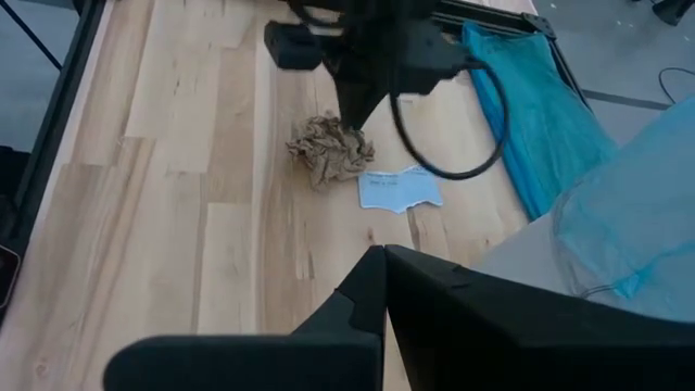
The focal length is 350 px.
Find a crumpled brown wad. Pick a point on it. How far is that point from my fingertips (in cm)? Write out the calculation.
Where the fingertips would meet: at (383, 257), depth ~ 10.9 cm
Crumpled brown wad: at (328, 150), depth ~ 40.8 cm
Forward = object depth - fingertip depth = 40.8 - 10.9 = 29.9 cm
Right of the fingertips ~ -3.5 cm
Down from the fingertips ~ -7.3 cm
Distance = sqrt(forward**2 + right**2 + down**2) = sqrt(29.9**2 + (-3.5)**2 + (-7.3)**2) = 31.0 cm
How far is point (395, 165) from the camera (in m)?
0.448
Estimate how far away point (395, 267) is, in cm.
8.9
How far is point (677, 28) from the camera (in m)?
2.978
